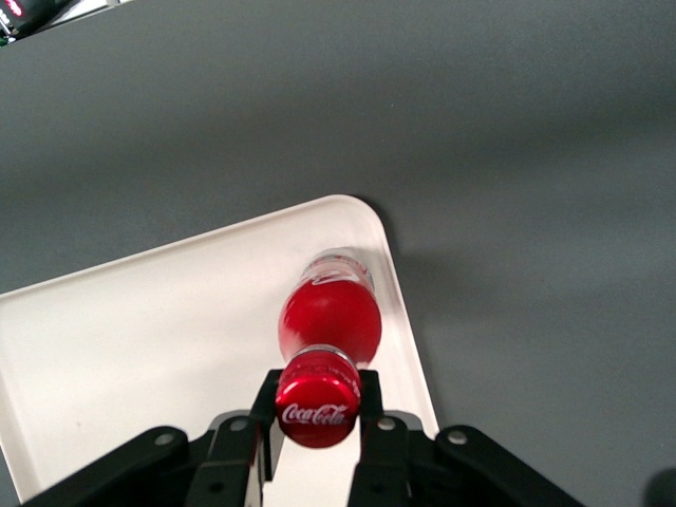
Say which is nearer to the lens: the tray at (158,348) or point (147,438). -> Point (147,438).
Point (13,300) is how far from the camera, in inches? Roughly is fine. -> 13 inches.
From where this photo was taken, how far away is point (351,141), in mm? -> 300 millimetres.
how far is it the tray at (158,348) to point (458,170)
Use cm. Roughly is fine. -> 28 centimetres.
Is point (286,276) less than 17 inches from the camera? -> Yes.
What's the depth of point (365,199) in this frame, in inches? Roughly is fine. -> 12 inches.
